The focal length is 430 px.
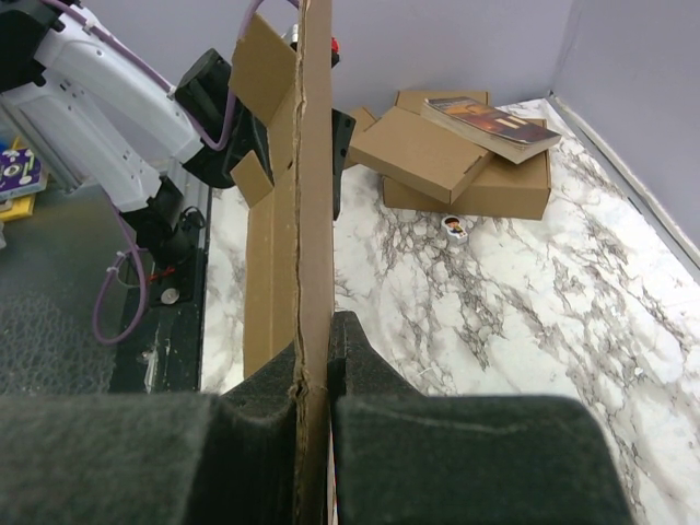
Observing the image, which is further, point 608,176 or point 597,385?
point 608,176

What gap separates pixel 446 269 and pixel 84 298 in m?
0.59

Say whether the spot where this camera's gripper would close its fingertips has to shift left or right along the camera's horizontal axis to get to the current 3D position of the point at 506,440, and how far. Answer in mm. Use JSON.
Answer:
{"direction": "right", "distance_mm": 18}

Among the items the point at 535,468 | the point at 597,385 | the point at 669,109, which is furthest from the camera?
the point at 669,109

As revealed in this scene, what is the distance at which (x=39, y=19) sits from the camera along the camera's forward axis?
0.40 metres

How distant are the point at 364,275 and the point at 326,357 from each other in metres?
0.56

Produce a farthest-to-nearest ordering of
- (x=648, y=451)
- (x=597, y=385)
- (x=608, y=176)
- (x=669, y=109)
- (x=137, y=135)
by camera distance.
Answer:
1. (x=137, y=135)
2. (x=608, y=176)
3. (x=669, y=109)
4. (x=597, y=385)
5. (x=648, y=451)

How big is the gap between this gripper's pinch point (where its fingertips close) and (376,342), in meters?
0.46

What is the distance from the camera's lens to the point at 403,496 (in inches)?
1.16

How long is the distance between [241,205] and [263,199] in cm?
46.2

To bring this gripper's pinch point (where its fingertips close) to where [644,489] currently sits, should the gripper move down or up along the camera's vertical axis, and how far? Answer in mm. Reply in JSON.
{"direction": "down", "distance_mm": 220}

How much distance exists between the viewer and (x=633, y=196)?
2.315 feet

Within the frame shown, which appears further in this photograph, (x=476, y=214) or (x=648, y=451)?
(x=476, y=214)

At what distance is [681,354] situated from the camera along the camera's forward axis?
1.753 ft

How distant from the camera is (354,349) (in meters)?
0.10

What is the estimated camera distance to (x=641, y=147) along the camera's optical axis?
0.71 meters

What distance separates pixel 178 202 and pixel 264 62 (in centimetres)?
40.5

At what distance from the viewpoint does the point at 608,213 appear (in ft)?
2.25

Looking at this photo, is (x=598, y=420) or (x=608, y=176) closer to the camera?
(x=598, y=420)

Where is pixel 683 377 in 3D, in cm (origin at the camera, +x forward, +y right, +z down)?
(51.7, 40.2, 13.8)

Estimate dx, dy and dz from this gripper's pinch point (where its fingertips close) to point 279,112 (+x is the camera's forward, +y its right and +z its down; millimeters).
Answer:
(194, -51, -140)

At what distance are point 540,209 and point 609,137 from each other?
0.825 ft

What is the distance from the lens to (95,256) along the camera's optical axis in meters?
0.77

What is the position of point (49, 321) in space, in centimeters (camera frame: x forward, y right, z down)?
(68.8, -48.8, 9.1)

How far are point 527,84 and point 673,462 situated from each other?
75.5 centimetres

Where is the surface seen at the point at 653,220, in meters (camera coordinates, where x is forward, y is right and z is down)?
(0.671, 0.475, -0.070)

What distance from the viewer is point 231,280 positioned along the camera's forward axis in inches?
27.39
